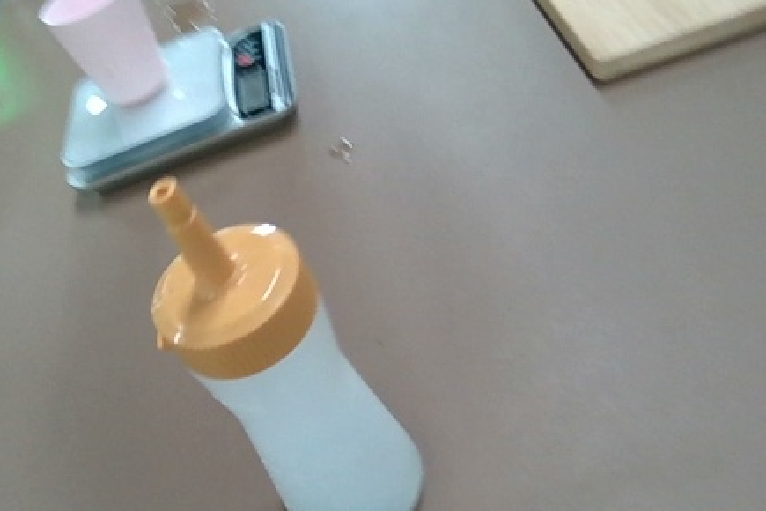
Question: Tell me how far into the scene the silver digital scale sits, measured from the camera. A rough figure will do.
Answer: Roughly 542 mm

